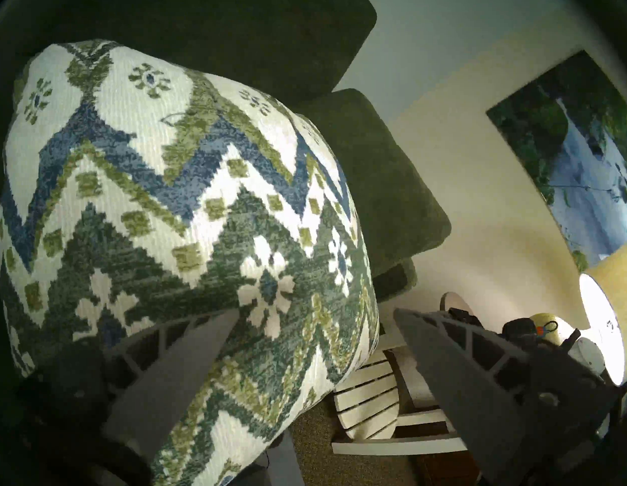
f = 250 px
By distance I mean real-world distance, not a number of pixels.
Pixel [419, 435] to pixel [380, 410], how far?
roughly 298 mm
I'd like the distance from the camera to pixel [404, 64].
It's about 1173 mm away.
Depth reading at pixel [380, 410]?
1039 mm.
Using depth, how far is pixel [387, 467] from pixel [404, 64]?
2078 mm
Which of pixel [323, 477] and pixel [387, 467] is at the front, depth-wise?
Pixel [323, 477], I think.
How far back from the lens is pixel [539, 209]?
It's roughly 1040 mm from the lens.
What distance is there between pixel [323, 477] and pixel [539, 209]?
Close to 1554 mm.
